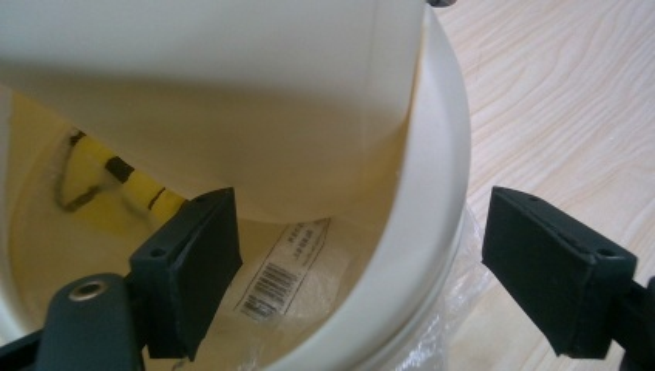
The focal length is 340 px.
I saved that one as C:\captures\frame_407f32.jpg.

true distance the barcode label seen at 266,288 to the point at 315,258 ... 3.6 cm
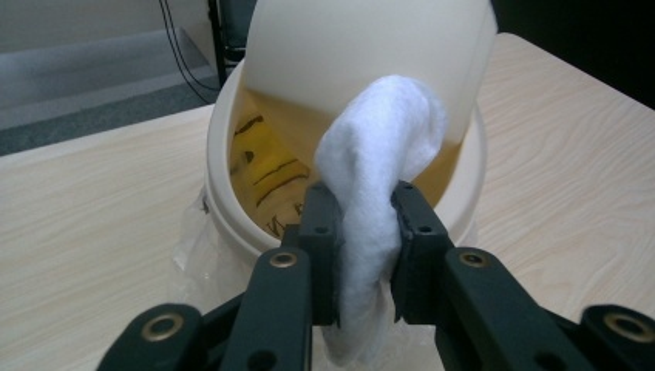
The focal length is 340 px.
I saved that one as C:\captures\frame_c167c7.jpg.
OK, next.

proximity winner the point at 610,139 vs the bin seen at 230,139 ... the bin seen at 230,139
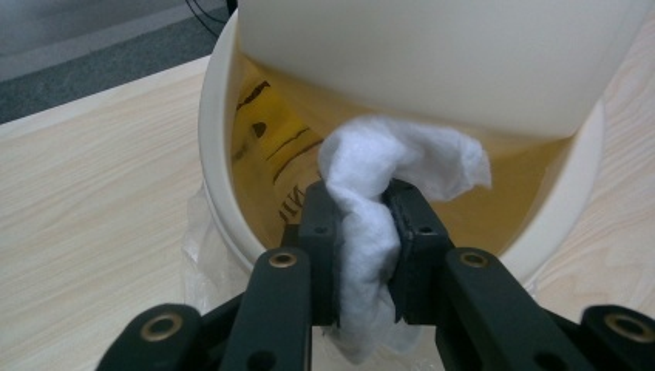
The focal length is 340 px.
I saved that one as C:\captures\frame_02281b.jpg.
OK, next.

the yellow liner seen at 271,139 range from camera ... 18.8 cm
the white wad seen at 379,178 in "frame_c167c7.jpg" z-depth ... 8.6 cm
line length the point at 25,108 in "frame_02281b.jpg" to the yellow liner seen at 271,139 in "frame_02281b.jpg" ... 129.1 cm
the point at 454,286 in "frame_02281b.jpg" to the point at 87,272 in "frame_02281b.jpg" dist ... 24.8 cm
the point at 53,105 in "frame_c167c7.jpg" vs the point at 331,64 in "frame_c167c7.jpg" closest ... the point at 331,64 in "frame_c167c7.jpg"
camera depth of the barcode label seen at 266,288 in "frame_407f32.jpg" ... 20.9 cm
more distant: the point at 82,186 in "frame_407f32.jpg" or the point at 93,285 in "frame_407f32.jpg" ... the point at 82,186 in "frame_407f32.jpg"
